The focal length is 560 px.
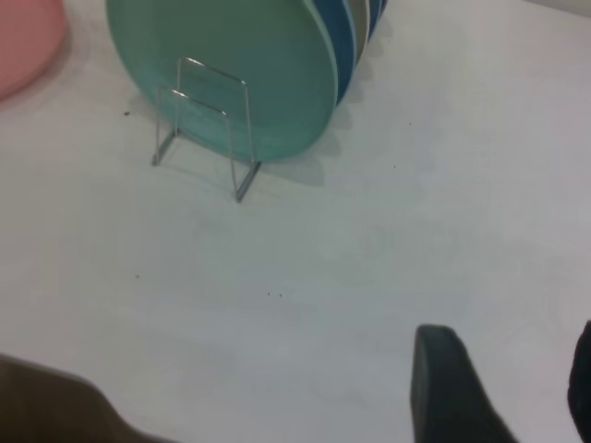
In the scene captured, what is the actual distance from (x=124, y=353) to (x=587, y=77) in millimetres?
562

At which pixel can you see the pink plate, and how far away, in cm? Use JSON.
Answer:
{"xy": [22, 46], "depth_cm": 56.0}

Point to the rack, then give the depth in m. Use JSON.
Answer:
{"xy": [246, 183], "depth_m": 0.507}

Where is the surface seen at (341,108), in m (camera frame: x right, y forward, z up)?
(0.051, 0.569, 0.119)

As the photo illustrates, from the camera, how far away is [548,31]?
0.66m

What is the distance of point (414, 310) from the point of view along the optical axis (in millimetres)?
461

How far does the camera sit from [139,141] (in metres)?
0.52

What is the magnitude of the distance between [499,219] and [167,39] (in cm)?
33.0

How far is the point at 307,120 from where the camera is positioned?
459 mm

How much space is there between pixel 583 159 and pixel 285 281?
0.33m

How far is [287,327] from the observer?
0.44 metres

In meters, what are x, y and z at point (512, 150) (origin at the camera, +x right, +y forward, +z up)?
(0.220, 0.561, 0.075)

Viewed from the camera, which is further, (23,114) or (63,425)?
(23,114)

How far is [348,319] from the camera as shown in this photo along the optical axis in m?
0.45

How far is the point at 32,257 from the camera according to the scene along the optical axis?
1.481 ft

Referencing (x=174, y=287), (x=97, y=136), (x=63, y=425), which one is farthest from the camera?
(x=97, y=136)

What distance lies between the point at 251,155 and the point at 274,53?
10.1 centimetres

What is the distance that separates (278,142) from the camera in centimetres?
48.7

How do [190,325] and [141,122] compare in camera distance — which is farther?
[141,122]
